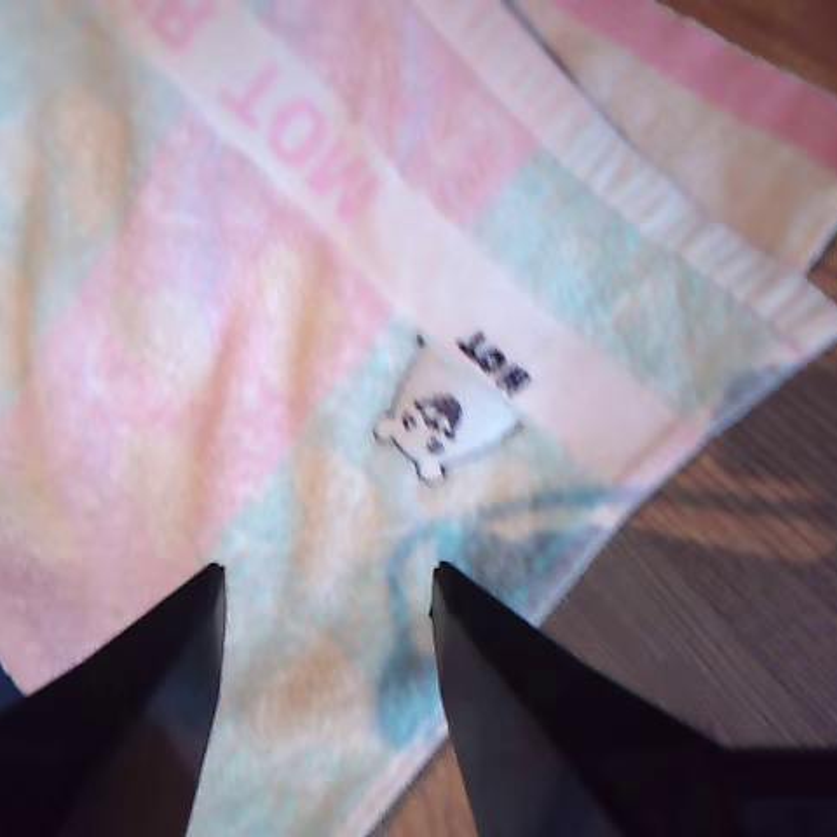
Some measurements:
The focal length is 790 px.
Quick one: in the image, is the towel at (302, 295) down or up from the pink lettering at (299, 131)?
(1) up
(2) down
Answer: (2) down
So the gripper opens to 4 cm. Is the pink lettering at (299, 131) too wide for it?
(1) No
(2) Yes
Answer: (1) No
